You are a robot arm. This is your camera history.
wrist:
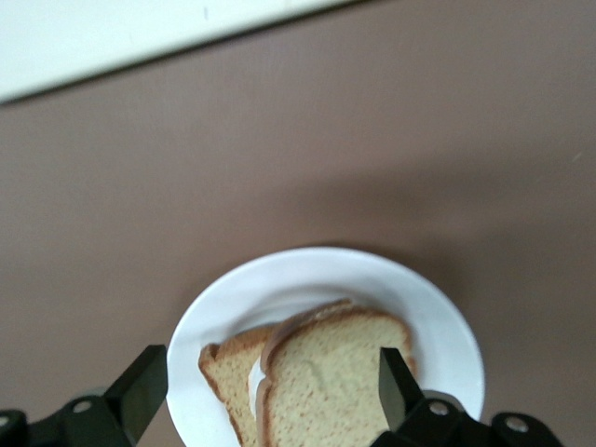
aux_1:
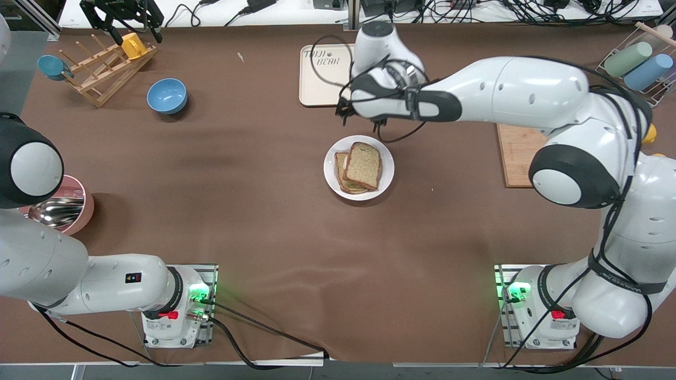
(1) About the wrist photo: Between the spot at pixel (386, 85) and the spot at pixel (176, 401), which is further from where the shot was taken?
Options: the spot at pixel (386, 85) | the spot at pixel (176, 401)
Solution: the spot at pixel (176, 401)
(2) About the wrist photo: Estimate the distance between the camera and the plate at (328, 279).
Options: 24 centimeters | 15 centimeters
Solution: 24 centimeters
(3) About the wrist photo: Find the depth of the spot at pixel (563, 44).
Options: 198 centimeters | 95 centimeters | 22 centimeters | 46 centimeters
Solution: 22 centimeters
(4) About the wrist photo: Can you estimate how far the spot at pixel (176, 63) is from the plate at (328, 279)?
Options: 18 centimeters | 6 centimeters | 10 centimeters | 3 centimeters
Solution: 18 centimeters
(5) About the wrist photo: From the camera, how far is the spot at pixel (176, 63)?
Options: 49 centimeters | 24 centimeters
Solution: 24 centimeters
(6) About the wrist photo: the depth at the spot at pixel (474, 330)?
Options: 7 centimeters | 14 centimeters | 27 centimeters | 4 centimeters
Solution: 27 centimeters
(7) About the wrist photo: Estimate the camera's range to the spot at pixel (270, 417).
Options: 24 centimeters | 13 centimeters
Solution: 24 centimeters
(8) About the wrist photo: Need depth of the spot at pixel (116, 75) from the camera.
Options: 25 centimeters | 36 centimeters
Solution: 25 centimeters
